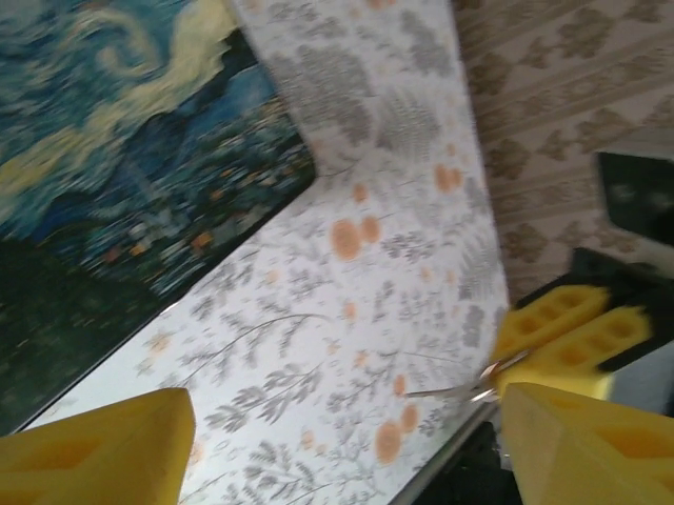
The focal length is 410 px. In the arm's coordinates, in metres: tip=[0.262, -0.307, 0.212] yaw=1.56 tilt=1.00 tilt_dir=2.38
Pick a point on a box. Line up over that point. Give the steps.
Box: pixel (116, 159)
Spot straight below the gripper: (89, 368)
Offset right in the image ≈ -0.023 m, ignoring height (the point only appears right of the landing spot because of the viewpoint)
Offset up in the image ≈ 0.089 m
Image right, in the arm's axes = (cos(yaw), sin(yaw)) = (cos(1.56), sin(1.56)) = (0.011, 1.000)
Image up, in the arm's axes = (-sin(yaw), cos(yaw)) = (-1.000, 0.011)
Move = offset right × image right + offset up × image up = -0.023 × (0.011, 1.000) + 0.089 × (-1.000, 0.011) = (-0.089, -0.022) m
Target = tip + move = (0.262, -0.307) + (-0.089, -0.022) = (0.173, -0.329) m
Distance to move = √((-0.089)² + (-0.022)²) = 0.092 m
Already lined up (within 0.02 m)? 0.092 ≥ 0.02, so no
